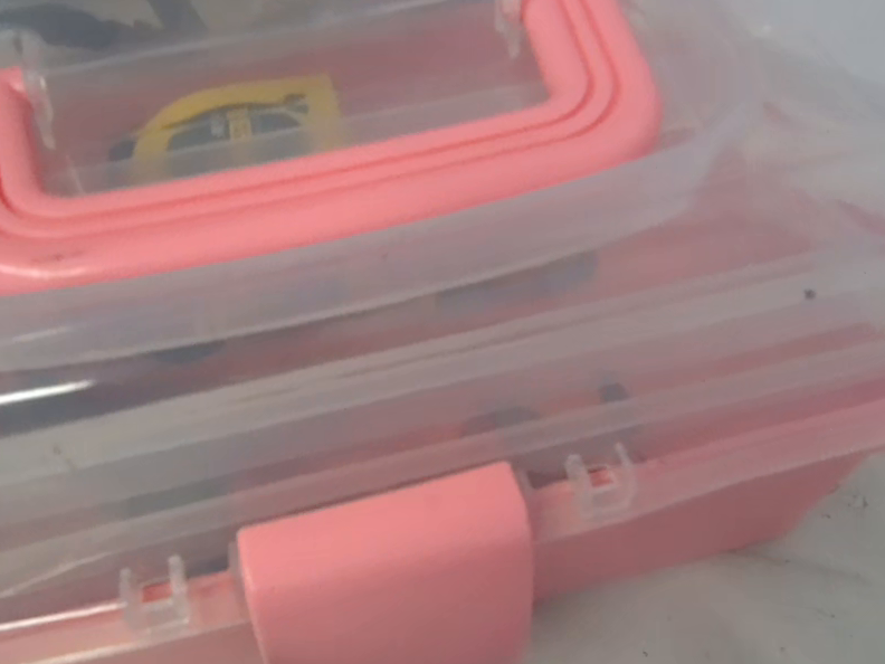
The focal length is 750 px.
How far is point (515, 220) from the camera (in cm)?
12.0
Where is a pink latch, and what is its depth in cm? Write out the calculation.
Pixel: (386, 587)
Edges: (255, 631), (532, 561)
Span in pixels = √((532 − 255)² + (631 − 561)²) = 286 px
True span ≈ 4.6 cm
Distance = focal length × true span ÷ span in pixels = 750 × 4.6 ÷ 286 = 12.1 cm
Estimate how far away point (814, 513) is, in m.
0.216
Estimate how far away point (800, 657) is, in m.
0.193
